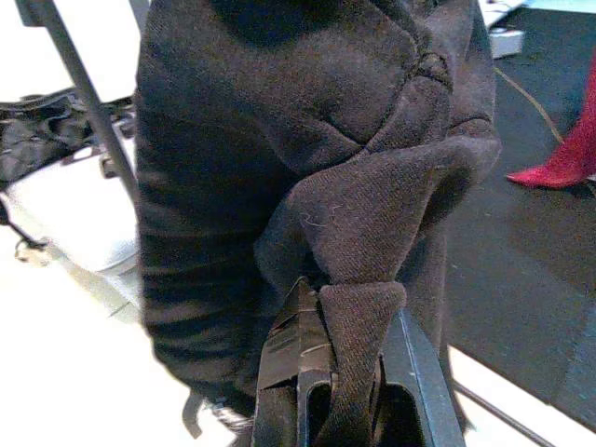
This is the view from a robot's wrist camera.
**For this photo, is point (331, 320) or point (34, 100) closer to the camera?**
point (331, 320)

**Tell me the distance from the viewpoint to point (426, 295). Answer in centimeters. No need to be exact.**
11 centimeters

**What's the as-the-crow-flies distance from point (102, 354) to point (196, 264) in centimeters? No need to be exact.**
91 centimeters

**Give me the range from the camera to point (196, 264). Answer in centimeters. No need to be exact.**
13 centimeters

